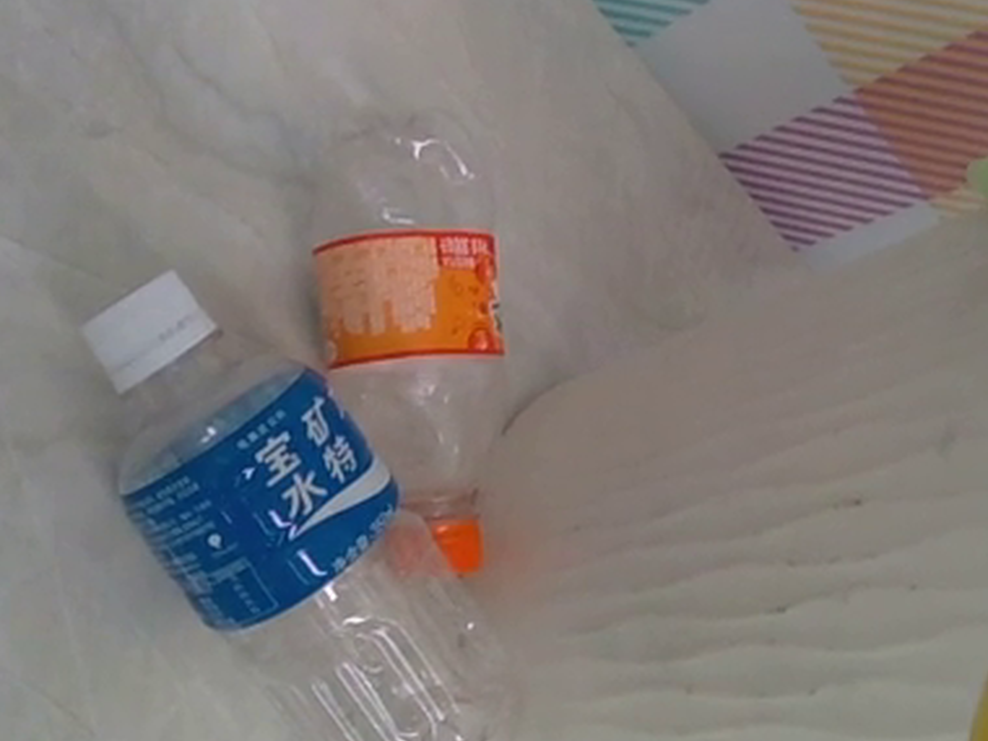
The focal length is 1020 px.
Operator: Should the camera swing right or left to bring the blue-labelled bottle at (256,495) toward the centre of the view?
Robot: left
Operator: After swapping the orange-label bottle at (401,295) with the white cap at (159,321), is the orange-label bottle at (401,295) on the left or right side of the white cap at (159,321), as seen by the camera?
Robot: left
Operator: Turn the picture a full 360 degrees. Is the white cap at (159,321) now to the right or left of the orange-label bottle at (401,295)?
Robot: left
